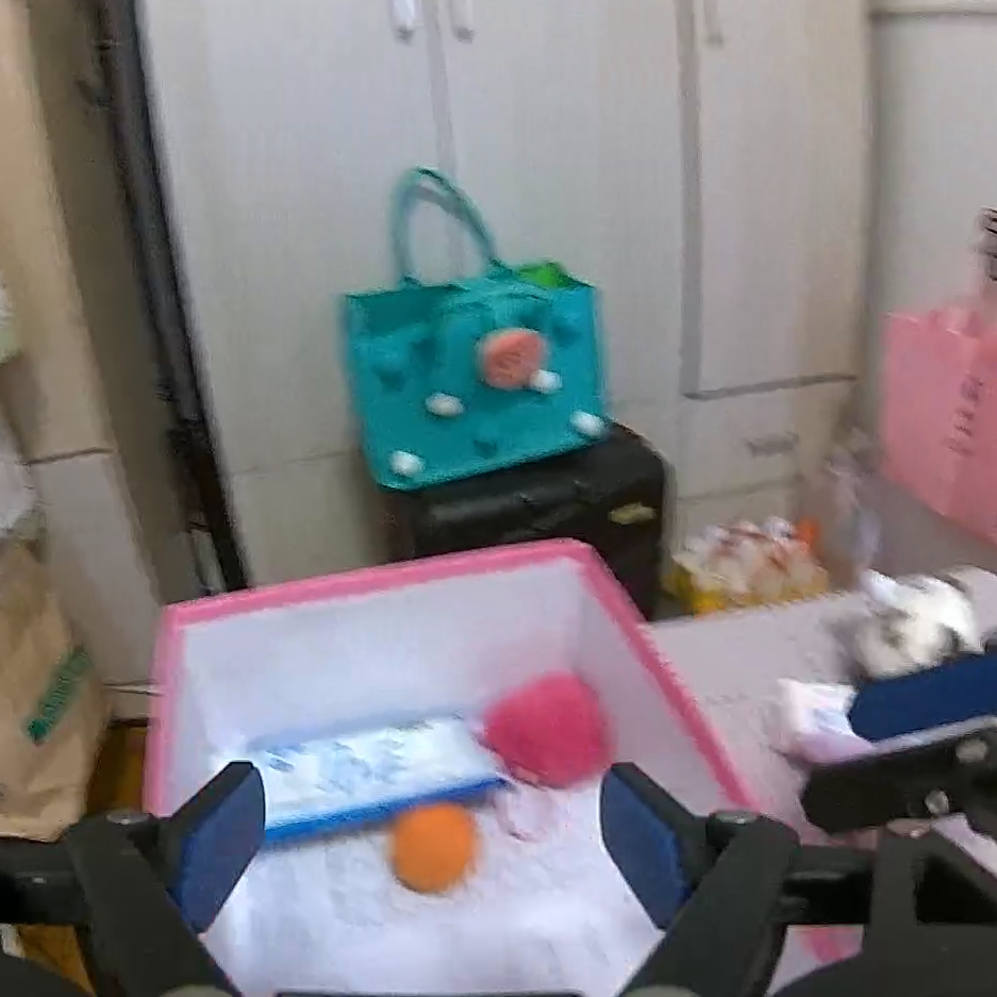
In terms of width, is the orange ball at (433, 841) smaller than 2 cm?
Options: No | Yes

No

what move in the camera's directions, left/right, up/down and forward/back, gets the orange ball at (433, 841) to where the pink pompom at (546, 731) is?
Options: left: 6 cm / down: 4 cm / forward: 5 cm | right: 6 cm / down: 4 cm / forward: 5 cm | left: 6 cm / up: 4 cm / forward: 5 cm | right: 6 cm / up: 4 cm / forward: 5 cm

right: 6 cm / up: 4 cm / forward: 5 cm

